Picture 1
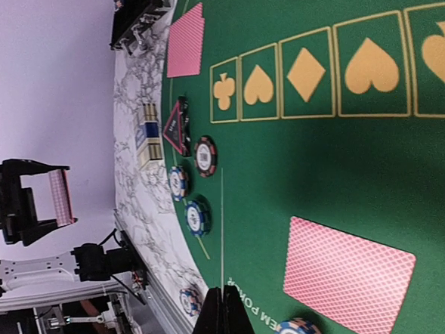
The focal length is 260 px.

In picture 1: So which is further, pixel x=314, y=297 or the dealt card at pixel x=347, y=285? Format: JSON {"answer": "pixel x=314, y=297"}
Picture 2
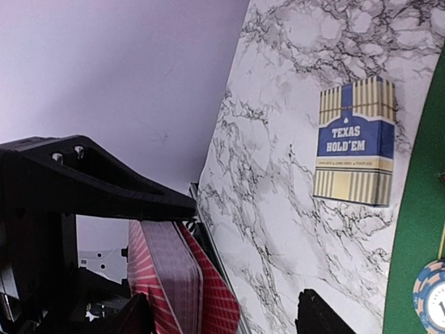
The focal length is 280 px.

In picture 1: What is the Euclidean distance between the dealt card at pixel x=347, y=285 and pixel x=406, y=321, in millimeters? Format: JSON {"answer_mm": 45}
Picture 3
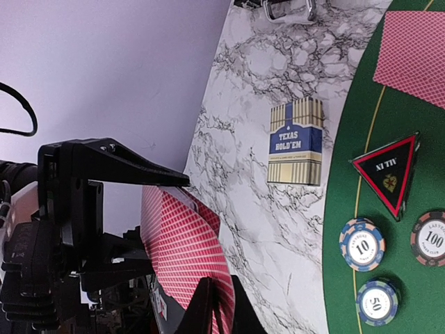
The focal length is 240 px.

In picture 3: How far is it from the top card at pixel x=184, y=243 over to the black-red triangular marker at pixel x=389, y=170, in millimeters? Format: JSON {"answer_mm": 155}
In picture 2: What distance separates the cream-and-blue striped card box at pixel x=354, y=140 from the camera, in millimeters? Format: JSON {"answer_mm": 183}
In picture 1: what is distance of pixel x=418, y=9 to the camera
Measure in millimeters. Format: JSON {"answer_mm": 85}
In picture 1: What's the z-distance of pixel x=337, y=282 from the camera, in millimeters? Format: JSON {"answer_mm": 141}
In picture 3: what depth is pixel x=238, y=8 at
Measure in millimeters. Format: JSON {"answer_mm": 422}
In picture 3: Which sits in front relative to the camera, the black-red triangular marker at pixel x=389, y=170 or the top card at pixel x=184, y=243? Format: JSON {"answer": "top card"}
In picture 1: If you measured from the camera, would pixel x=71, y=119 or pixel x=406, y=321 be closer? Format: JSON {"answer": "pixel x=406, y=321"}
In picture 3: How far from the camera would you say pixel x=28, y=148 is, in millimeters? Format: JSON {"answer_mm": 482}
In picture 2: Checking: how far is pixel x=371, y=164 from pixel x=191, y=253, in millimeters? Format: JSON {"answer_mm": 138}
